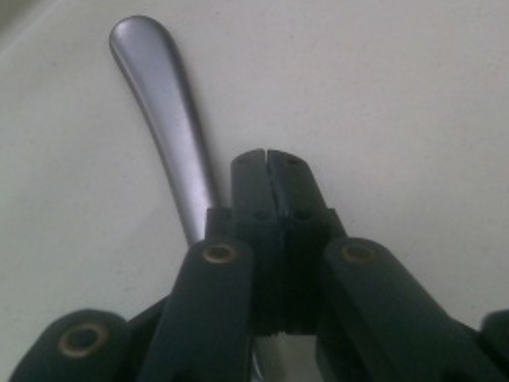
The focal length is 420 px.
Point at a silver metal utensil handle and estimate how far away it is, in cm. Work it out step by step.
Position in the image: (145, 53)
Edge pixels: (153, 133), (198, 115)
Size in the image = sqrt((198 - 153)^2 + (133 - 115)^2) = 48 px
Real size: about 1.4 cm
Depth = focal length * real size / size in the image = 420 * 1.4 / 48 = 12.2 cm
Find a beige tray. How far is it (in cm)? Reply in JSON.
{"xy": [408, 53], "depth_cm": 12.7}
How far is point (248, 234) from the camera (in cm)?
7.7
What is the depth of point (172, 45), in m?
0.131
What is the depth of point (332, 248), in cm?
7.3
